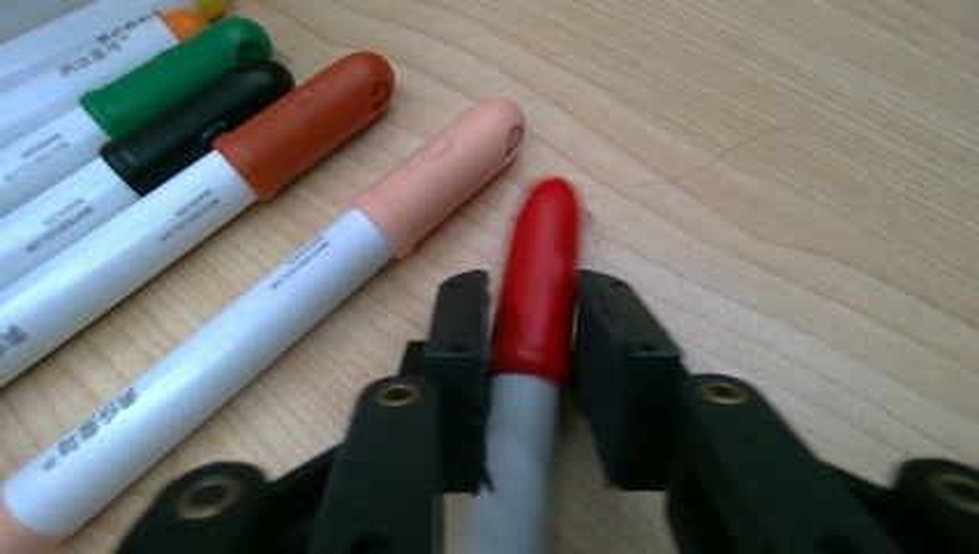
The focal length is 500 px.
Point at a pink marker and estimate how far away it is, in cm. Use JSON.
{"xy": [100, 455], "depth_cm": 9.4}
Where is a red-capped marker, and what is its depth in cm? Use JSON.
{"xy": [532, 331], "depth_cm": 8.5}
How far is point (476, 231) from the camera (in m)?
0.125
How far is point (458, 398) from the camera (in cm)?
7.0
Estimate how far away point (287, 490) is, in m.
0.060
